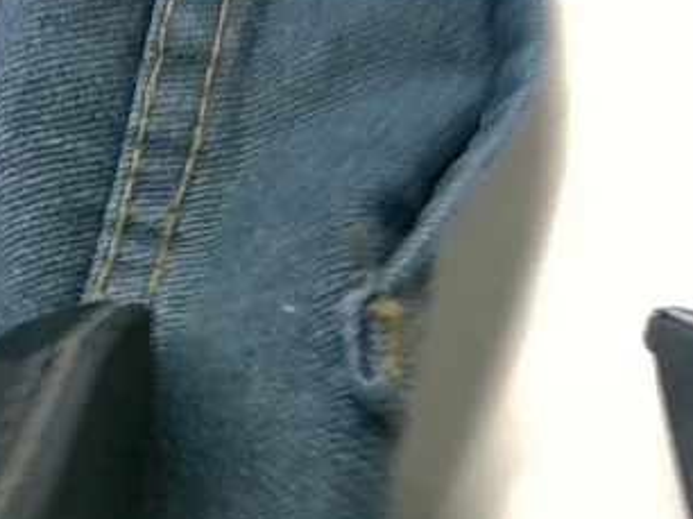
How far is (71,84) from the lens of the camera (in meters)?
0.107

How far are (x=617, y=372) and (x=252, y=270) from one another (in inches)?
1.89

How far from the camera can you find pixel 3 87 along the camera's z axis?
0.350 feet

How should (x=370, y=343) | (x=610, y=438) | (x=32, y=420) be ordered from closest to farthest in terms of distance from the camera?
1. (x=32, y=420)
2. (x=370, y=343)
3. (x=610, y=438)

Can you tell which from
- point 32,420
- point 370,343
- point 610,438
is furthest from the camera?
point 610,438

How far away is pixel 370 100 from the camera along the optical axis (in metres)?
0.109

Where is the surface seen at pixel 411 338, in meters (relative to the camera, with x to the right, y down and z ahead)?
(0.007, 0.008, 0.093)

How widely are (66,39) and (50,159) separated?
1.5cm

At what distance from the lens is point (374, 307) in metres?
0.092

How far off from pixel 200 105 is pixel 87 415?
0.160 ft

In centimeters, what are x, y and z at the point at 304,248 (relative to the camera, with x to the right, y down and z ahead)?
(-0.5, -0.1, 10.2)

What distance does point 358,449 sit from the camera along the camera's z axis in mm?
90

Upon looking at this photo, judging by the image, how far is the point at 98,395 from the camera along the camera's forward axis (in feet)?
0.245

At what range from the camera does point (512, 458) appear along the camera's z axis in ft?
0.371

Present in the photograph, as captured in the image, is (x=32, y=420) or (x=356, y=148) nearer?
(x=32, y=420)

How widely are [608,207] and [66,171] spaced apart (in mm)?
68

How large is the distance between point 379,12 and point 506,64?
0.058ft

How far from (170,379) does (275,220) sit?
0.071ft

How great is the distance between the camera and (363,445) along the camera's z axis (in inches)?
3.54

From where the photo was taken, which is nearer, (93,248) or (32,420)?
(32,420)

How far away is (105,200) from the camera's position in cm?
10.5

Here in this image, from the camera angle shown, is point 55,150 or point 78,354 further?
point 55,150

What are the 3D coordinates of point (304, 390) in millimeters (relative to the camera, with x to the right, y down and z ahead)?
(-4, 14, 92)
